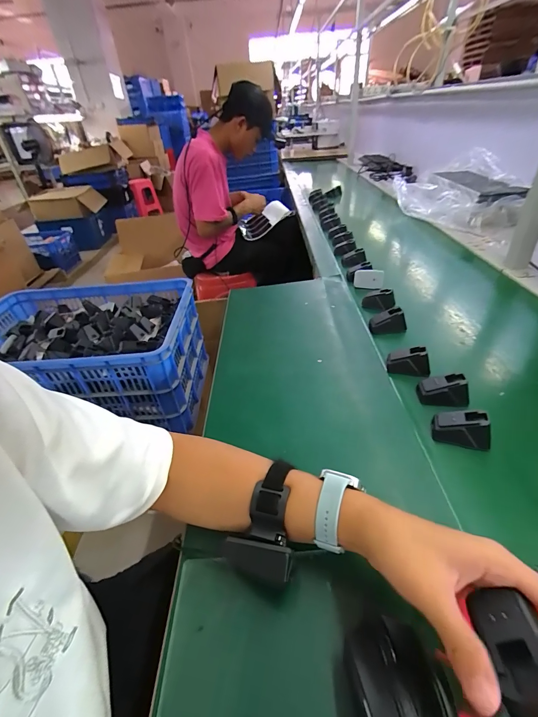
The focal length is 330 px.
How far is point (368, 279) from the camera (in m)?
0.786
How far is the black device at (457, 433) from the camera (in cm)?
42.7
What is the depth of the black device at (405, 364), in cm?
54.3
